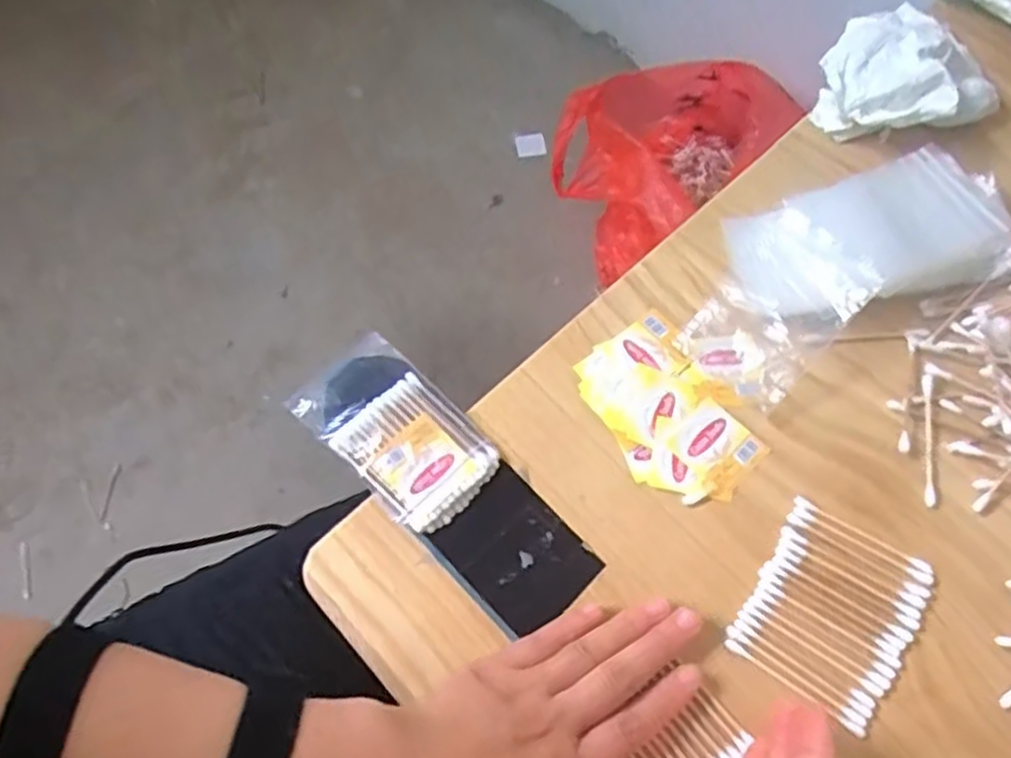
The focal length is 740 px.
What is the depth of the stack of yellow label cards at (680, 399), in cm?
40.6
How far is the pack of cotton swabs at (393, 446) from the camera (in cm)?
40.0
